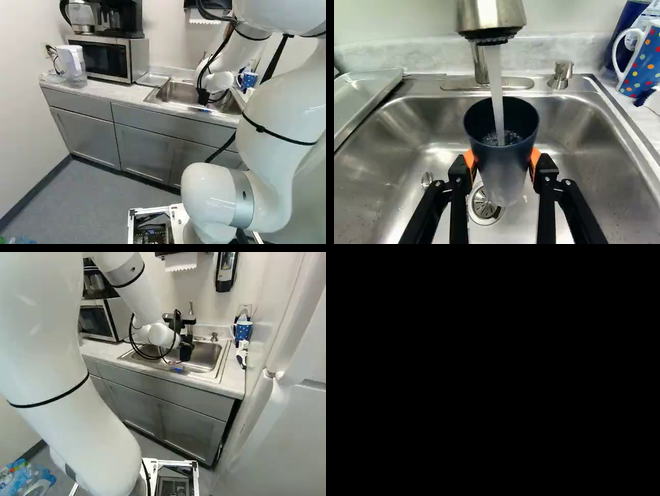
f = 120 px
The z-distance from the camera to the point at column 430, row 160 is 41 centimetres.
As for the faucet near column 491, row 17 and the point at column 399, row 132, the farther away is the point at column 399, row 132.
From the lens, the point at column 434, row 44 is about 34 centimetres away.
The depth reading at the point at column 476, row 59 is 27 centimetres.
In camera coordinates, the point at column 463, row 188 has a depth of 12 centimetres.
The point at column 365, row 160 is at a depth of 27 centimetres.
